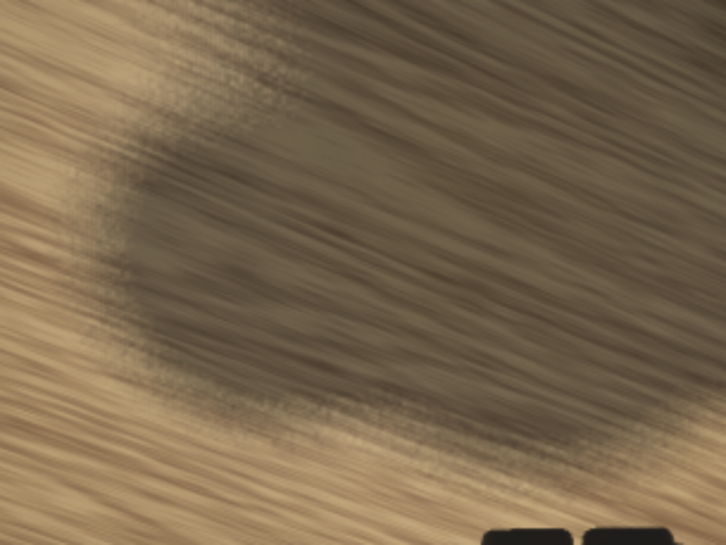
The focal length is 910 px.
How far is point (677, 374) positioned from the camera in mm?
185

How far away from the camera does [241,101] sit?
0.179 meters

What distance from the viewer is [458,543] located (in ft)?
0.650

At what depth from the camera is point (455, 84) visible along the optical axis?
0.573 ft

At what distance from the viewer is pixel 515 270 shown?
0.182 meters

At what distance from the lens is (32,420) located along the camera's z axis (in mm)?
199

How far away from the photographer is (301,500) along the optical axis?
0.651ft

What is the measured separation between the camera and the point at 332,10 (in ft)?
0.570

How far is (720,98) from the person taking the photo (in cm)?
17.1
